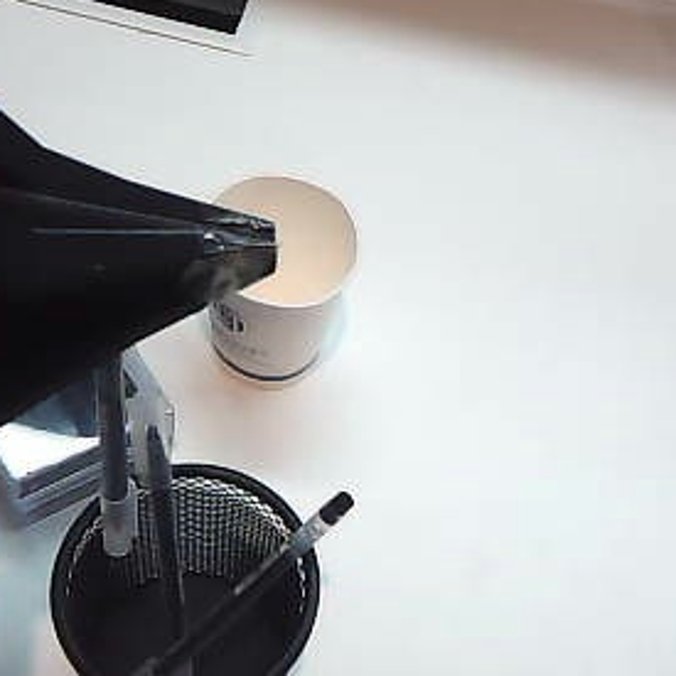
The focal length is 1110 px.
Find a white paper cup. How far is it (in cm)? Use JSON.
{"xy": [276, 323], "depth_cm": 48.1}
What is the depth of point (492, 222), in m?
0.62
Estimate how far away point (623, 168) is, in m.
0.66
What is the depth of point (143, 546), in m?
0.44
